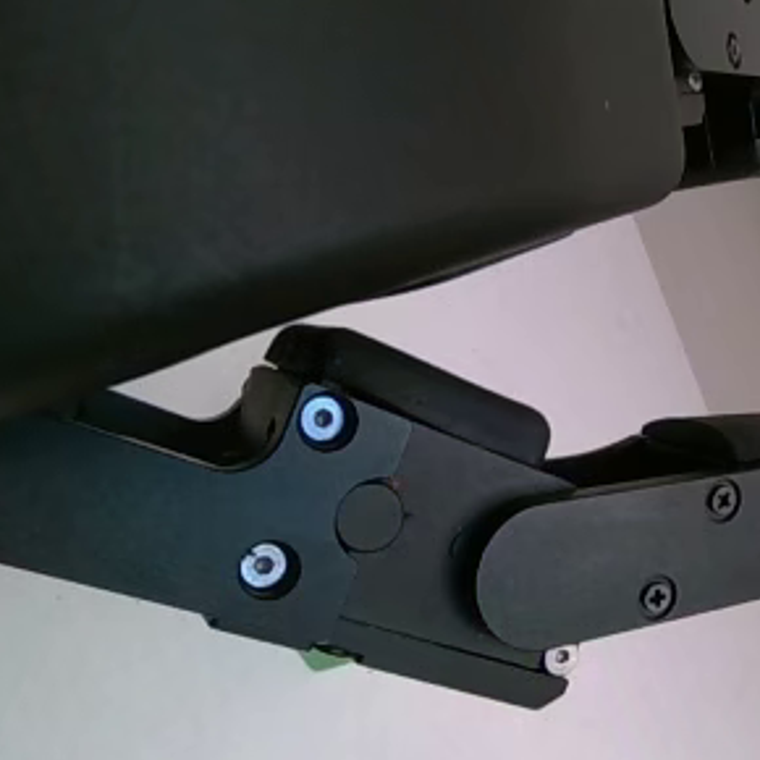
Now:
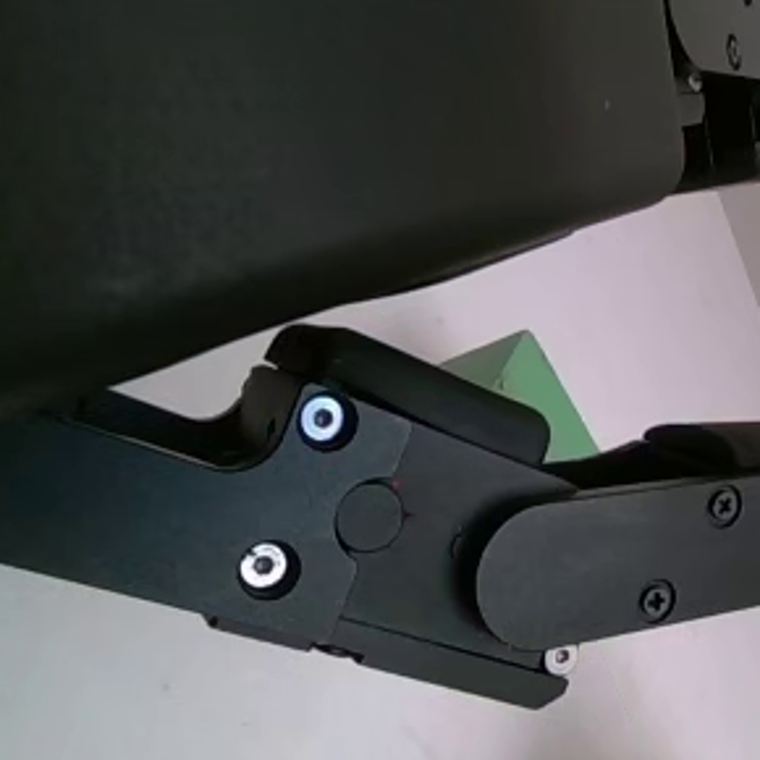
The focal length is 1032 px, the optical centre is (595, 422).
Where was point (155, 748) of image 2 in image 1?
out of view
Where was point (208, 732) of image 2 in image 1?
out of view
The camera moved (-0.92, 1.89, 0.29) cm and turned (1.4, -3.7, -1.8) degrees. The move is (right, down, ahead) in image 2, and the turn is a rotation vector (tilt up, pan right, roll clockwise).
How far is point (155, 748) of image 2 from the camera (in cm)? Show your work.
Same point in image 1: out of view, so can't triangulate
Depth ~ 17.7 cm
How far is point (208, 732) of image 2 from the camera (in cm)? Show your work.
Same point in image 1: out of view, so can't triangulate
Depth ~ 18.7 cm
